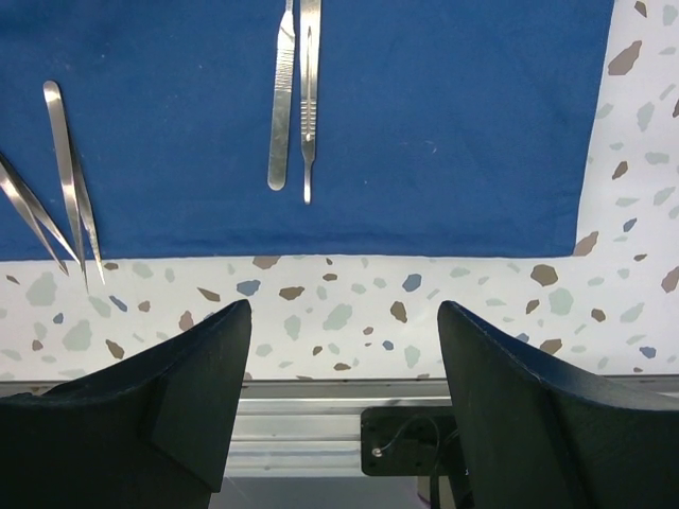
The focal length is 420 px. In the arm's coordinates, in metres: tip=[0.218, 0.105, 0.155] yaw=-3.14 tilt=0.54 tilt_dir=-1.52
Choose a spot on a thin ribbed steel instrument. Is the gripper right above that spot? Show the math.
Thin ribbed steel instrument: at (286, 32)
Where the gripper would land: (351, 221)
Error right in the picture ≈ -0.038 m
Error up in the picture ≈ 0.112 m
Picture right, in the arm's axes = (cos(yaw), sin(yaw)) = (cos(-3.14), sin(-3.14)) = (-1.000, -0.002)
Picture up, in the arm's axes = (-sin(yaw), cos(yaw)) = (0.002, -1.000)
Move = error right × picture right + error up × picture up = -0.038 × (-1.000, -0.002) + 0.112 × (0.002, -1.000) = (0.038, -0.112) m
Target = tip + move = (0.218, 0.105) + (0.038, -0.112) = (0.256, -0.007) m
Distance to move = √(0.038² + (-0.112)²) = 0.118 m
Lined up (within 0.02 m)? 0.118 ≥ 0.02, so no
